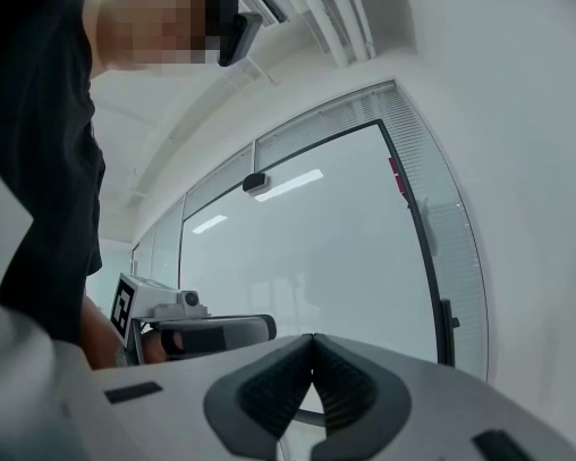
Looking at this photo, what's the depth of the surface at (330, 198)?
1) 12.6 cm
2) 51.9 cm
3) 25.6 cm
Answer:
2
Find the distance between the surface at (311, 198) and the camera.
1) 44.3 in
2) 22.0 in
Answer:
2
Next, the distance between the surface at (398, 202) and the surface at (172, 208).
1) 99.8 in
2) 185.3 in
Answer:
1
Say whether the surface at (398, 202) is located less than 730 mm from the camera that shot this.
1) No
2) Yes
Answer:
2
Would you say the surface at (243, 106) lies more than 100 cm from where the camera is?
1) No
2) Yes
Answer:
2
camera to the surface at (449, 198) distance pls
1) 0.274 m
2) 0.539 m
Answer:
2
